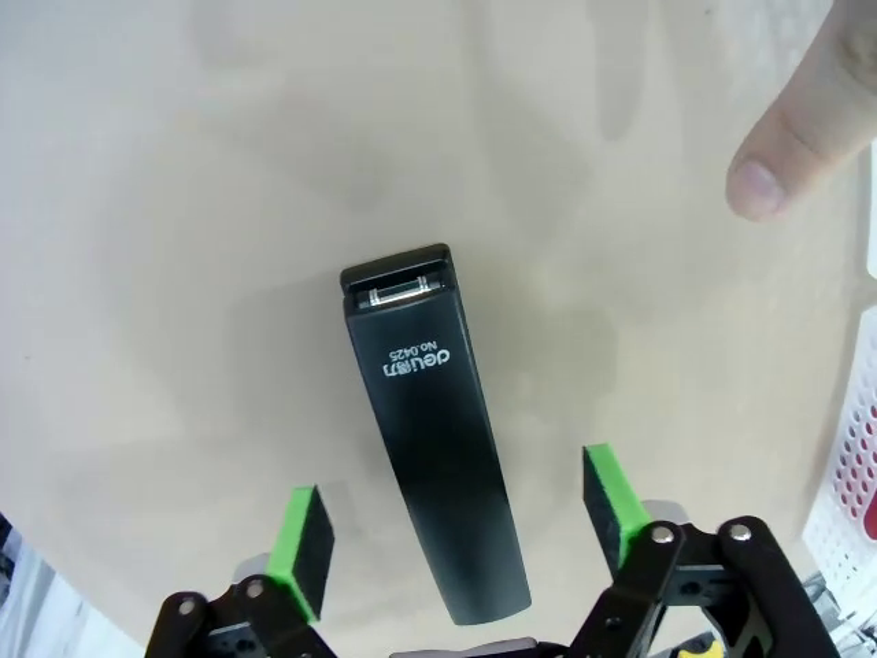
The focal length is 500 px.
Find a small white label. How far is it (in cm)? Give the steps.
Position in the image: (418, 357)
Edge pixels: (382, 367), (447, 350)
Apparent span = sqrt((447 - 382)**2 + (367 - 350)**2) = 67 px
Physical span ~ 1.6 cm
Depth = focal length * physical span / apparent span = 500 * 1.6 / 67 = 11.9 cm
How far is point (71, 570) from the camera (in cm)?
19.5
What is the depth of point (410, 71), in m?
0.121
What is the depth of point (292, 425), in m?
0.167
